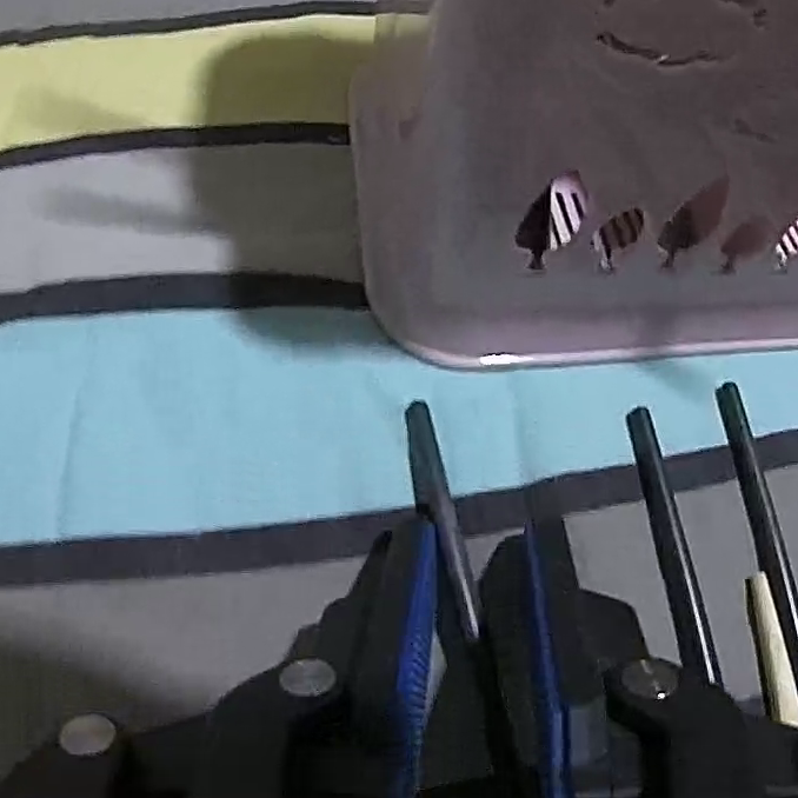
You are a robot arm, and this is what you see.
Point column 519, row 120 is 6 centimeters above the table.
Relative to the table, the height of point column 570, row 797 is 5 centimeters.
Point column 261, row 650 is 0 centimeters above the table.
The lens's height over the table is 12 centimeters.
